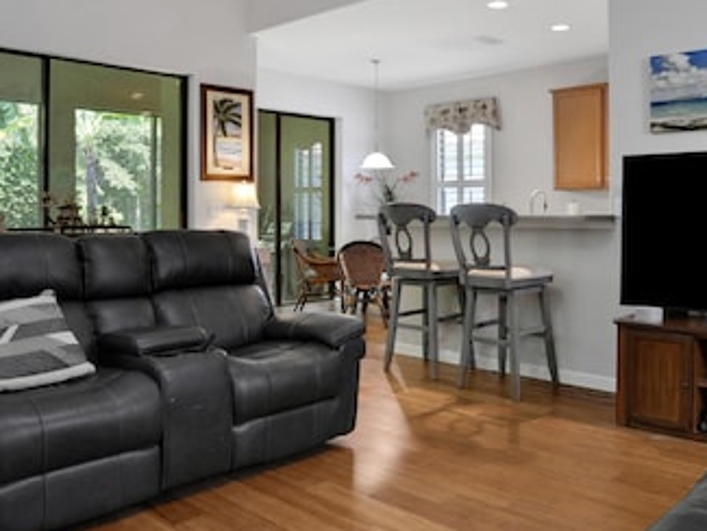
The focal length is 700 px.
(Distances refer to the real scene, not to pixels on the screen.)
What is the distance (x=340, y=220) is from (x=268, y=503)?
235 inches

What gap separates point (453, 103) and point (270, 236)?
2681 mm

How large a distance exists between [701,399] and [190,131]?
4.31 metres

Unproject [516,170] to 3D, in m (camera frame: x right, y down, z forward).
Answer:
(1.87, -1.09, 7.73)

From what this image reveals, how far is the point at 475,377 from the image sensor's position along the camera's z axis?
4.80m

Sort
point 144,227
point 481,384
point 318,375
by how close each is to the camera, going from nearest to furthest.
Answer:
point 318,375 → point 481,384 → point 144,227

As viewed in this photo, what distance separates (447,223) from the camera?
15.7 ft

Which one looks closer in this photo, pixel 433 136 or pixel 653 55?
pixel 653 55

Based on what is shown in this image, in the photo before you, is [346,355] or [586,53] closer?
[346,355]

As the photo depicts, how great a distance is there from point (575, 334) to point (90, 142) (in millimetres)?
3837

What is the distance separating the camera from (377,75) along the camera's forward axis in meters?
7.82

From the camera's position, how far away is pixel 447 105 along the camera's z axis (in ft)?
27.1

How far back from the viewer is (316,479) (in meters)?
3.09

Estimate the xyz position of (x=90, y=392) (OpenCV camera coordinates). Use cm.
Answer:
(-96, 46, 270)

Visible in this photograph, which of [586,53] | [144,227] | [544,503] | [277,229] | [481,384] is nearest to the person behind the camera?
[544,503]

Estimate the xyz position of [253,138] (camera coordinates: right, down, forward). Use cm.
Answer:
(-87, -113, 617)

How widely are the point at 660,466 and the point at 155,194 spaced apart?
4306 millimetres

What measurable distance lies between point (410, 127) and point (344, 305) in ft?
8.67

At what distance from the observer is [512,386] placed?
4308 millimetres

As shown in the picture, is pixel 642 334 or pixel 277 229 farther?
pixel 277 229

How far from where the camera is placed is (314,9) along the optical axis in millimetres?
5334

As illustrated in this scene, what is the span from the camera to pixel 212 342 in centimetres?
333

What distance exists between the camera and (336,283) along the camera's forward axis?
793 cm
